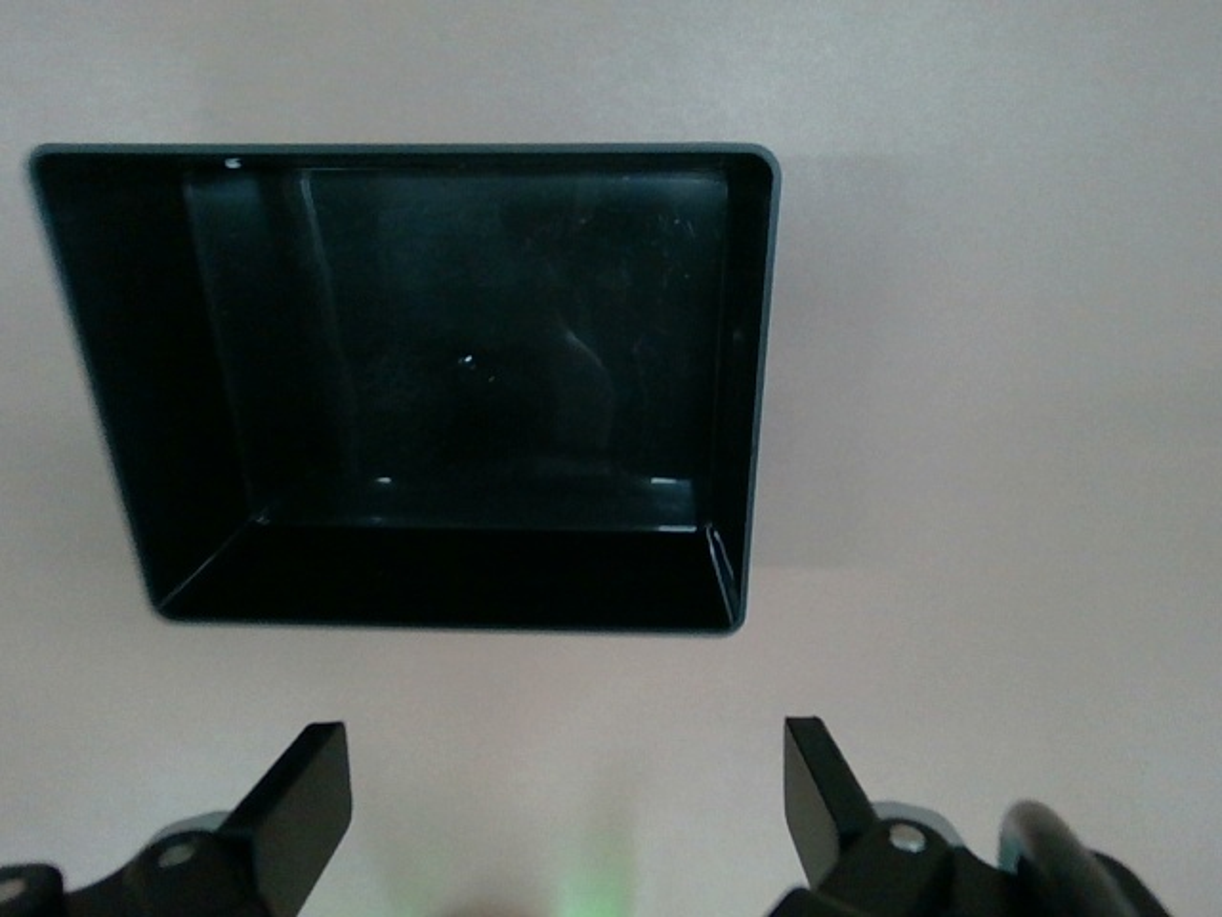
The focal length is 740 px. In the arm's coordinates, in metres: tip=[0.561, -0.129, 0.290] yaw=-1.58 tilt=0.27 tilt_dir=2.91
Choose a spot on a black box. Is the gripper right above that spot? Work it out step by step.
Black box: pixel (440, 575)
Going straight down, the gripper lands at: (623, 372)
Error right in the image ≈ -0.108 m
Error up in the image ≈ -0.112 m
Image right, in the arm's axes = (cos(yaw), sin(yaw)) = (cos(-1.58), sin(-1.58)) = (-0.009, -1.000)
Image up, in the arm's axes = (-sin(yaw), cos(yaw)) = (1.000, -0.009)
Move = error right · image right + error up · image up = -0.108 · (-0.009, -1.000) + (-0.112) · (1.000, -0.009) = (-0.111, 0.109) m
Target = tip + move = (0.561, -0.129) + (-0.111, 0.109) = (0.450, -0.020) m
Length of the move = √((-0.111)² + 0.109²) = 0.156 m
Lined up (within 0.02 m)? 0.156 ≥ 0.02, so no
